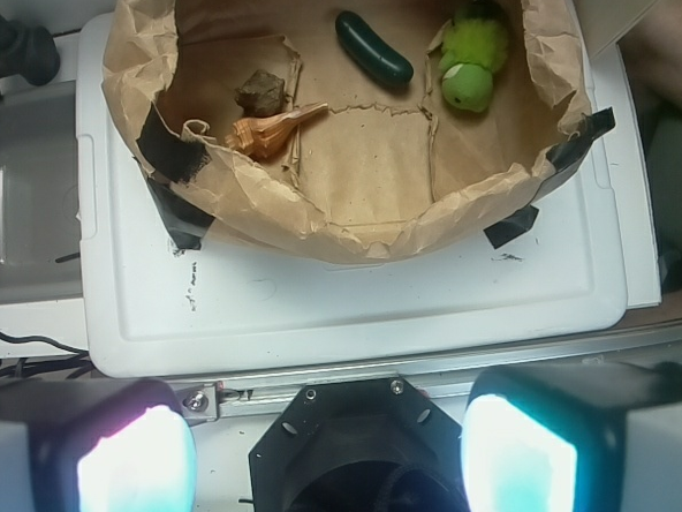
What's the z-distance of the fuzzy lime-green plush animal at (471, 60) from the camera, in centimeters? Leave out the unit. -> 26.5
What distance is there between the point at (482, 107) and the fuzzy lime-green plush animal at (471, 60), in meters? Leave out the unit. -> 0.034
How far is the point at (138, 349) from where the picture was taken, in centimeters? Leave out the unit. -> 26.9
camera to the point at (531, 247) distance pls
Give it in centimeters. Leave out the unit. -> 29.5
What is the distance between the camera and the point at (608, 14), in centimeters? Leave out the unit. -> 26.6
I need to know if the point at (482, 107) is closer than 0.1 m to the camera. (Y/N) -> N.
